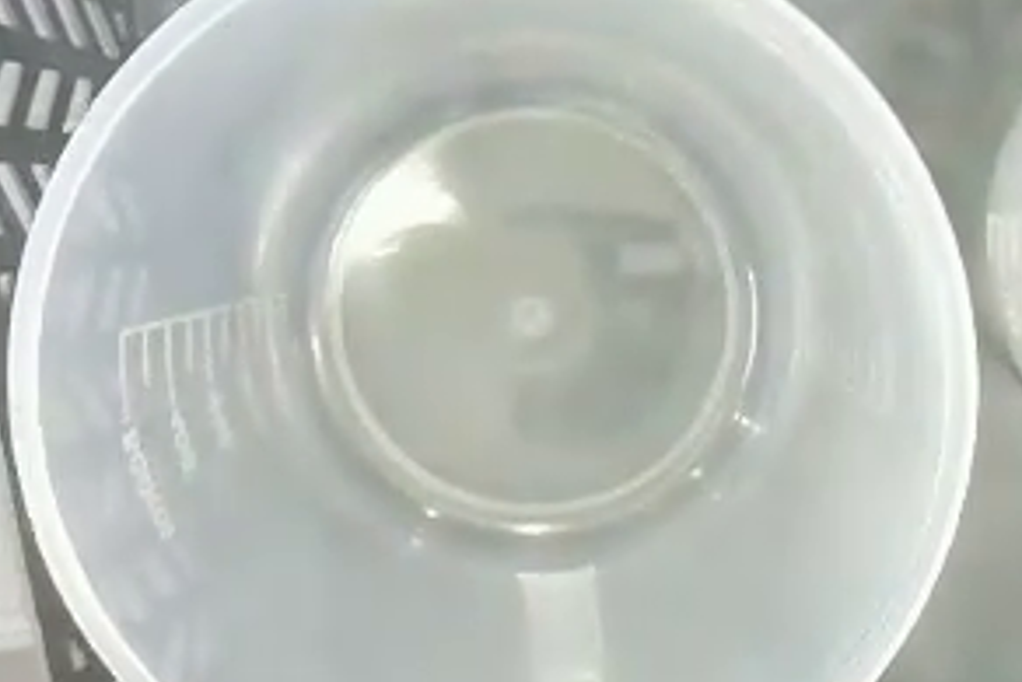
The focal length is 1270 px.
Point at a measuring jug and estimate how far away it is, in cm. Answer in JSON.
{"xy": [491, 372], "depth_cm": 21.5}
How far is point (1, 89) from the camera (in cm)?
17.8
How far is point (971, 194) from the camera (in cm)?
21.3
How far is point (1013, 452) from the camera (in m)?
0.222
